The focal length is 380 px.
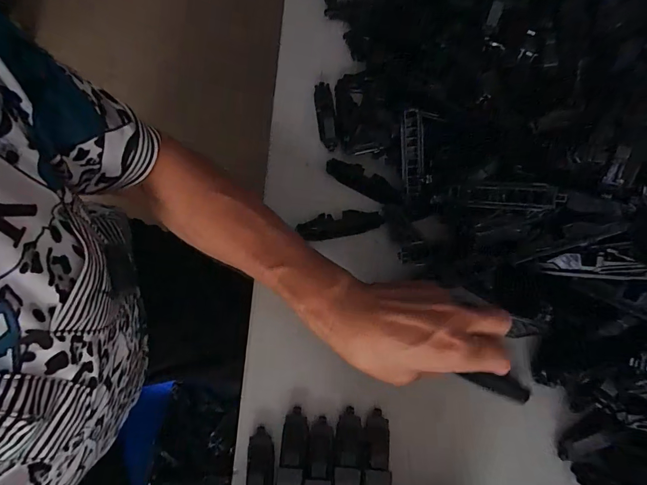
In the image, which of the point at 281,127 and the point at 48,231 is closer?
the point at 48,231

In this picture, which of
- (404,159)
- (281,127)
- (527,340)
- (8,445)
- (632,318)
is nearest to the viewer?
(8,445)

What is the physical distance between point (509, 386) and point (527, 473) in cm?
6.4

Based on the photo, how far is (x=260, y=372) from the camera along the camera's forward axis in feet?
0.992

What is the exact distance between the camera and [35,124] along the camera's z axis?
0.203m

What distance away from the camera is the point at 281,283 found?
267mm

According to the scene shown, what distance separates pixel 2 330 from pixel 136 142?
15.0 centimetres

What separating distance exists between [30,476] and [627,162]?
406 millimetres

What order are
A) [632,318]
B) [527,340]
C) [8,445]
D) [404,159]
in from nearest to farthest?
[8,445], [632,318], [527,340], [404,159]

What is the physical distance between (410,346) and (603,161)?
0.179m

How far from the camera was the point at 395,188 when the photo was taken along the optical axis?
13.78 inches

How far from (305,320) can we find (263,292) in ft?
0.203

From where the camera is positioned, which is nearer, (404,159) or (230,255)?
(230,255)

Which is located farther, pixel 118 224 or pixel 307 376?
pixel 118 224

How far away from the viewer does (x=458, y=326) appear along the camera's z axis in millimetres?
241

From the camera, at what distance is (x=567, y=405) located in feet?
0.932

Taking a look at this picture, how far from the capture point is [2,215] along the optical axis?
0.178 meters

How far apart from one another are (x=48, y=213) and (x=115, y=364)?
0.130m

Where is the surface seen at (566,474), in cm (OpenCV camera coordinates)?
(17.8, 16.9, 27.6)

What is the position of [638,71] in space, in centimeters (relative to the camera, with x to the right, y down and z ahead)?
(20.8, -11.3, 24.9)

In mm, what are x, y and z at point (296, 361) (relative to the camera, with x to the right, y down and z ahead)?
(-22, 97, 308)

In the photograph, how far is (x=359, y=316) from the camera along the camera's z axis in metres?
0.252

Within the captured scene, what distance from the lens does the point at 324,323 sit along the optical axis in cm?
25.6
